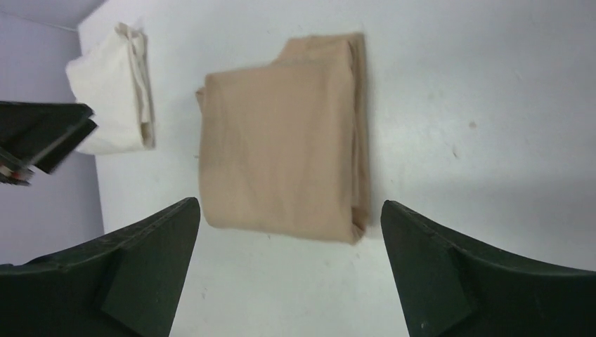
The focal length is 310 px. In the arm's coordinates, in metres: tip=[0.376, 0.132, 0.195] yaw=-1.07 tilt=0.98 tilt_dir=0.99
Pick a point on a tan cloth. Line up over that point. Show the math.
Tan cloth: pixel (284, 179)
Where the gripper would land: (401, 178)
Error right in the image ≈ -0.119 m
Error up in the image ≈ -0.005 m
Image right, in the arm's axes = (cos(yaw), sin(yaw)) = (cos(-1.07), sin(-1.07)) = (0.480, -0.877)
Image up, in the arm's axes = (-sin(yaw), cos(yaw)) = (0.877, 0.480)
Move = error right × image right + error up × image up = -0.119 × (0.480, -0.877) + (-0.005) × (0.877, 0.480) = (-0.062, 0.102) m
Target = tip + move = (0.376, 0.132) + (-0.062, 0.102) = (0.314, 0.234) m
Length of the move = √((-0.062)² + 0.102²) = 0.119 m
Lined up before the move (within 0.02 m)? 0.119 ≥ 0.02, so no
